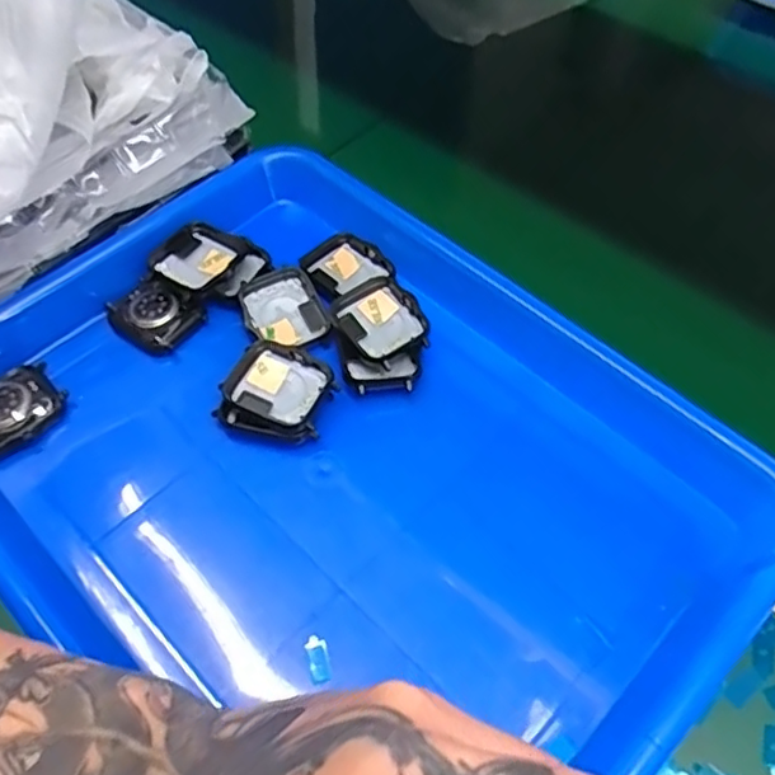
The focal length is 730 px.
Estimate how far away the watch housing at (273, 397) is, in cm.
32.6
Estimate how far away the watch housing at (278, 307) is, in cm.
36.0
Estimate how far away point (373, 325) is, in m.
0.346
